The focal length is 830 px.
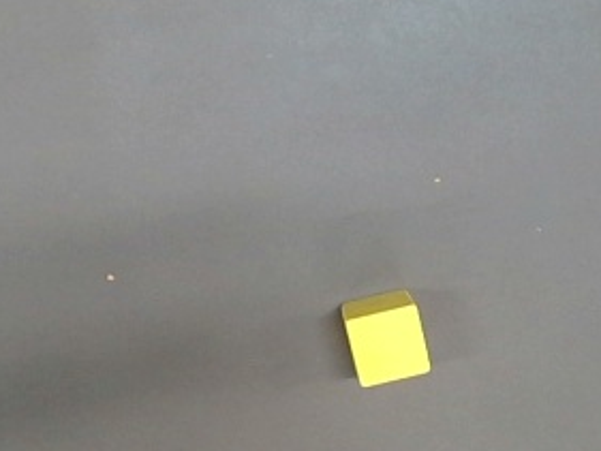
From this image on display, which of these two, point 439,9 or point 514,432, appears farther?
point 514,432

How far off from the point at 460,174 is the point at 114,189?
246 millimetres

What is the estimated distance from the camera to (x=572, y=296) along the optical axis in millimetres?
603

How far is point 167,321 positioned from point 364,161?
184mm

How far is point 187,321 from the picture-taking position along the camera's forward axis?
604 millimetres

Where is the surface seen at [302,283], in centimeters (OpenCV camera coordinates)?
(0.1, 4.2, 60.0)

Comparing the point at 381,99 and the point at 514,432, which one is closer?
the point at 381,99

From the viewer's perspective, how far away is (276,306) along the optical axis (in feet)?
1.978

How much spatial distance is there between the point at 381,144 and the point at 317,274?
0.104m

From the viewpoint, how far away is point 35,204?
589 millimetres

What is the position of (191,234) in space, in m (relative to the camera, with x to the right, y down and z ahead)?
(-0.079, 0.006, 0.594)

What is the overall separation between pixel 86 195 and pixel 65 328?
3.96 inches

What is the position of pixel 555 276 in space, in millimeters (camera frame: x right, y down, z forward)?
(182, 37, 601)

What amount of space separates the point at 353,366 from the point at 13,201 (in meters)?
0.275

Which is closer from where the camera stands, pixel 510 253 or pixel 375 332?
pixel 375 332

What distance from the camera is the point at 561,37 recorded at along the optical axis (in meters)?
0.574

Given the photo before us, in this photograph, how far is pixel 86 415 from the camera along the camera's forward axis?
2.017 feet

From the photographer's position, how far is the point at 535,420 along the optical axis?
618mm

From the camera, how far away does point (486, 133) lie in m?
0.584

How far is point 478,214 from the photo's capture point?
0.593m

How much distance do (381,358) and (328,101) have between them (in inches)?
7.10
